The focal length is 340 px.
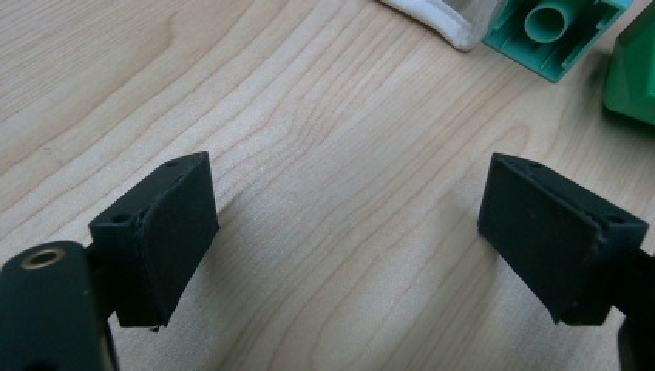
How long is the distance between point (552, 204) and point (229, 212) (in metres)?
0.08

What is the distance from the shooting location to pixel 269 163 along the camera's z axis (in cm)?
10.9

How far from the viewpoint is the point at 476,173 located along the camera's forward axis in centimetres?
10.9

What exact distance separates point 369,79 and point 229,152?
5.7cm

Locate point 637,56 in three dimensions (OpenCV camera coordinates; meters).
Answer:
(0.092, -0.039, 0.099)

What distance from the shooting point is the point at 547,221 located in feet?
0.22

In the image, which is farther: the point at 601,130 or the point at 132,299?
the point at 601,130

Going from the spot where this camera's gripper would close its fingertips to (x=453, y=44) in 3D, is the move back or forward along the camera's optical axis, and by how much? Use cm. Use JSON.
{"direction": "forward", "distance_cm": 2.0}

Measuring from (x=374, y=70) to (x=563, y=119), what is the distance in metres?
0.07

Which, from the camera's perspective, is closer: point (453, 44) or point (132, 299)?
point (132, 299)

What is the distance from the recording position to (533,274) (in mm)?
73

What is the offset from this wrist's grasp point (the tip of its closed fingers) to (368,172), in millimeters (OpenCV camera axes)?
(8, 0, 1)

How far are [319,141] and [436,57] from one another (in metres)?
0.06

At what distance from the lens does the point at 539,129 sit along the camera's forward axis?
116mm

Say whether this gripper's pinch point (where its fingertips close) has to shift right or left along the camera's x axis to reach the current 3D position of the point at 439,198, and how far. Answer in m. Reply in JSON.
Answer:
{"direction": "right", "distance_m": 0.030}

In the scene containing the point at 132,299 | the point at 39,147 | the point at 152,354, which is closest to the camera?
the point at 132,299

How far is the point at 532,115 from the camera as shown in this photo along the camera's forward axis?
0.12 metres

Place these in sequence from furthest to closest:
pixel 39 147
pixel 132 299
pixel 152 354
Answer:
pixel 39 147 > pixel 152 354 > pixel 132 299

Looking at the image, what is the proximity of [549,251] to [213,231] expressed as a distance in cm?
8.2

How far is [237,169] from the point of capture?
108 millimetres

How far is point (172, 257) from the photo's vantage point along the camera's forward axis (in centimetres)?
6.7

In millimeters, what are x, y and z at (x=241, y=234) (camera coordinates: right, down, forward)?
(-26, 14, 100)

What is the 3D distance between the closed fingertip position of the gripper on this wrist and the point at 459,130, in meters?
0.04

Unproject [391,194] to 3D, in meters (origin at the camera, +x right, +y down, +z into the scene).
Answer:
(0.020, 0.003, 0.106)

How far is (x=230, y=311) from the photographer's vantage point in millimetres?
92

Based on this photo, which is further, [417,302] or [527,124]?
[527,124]

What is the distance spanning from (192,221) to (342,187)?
0.05m
